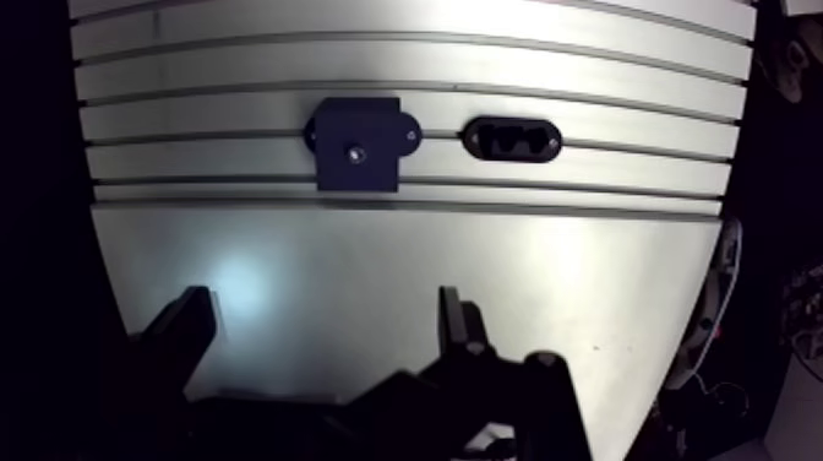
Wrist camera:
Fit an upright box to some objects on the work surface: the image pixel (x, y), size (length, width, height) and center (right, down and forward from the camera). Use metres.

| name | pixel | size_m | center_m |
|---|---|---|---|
| black oval socket holder | [484, 137] | [0.104, 0.040, 0.036] | [0.102, -0.089, 0.453] |

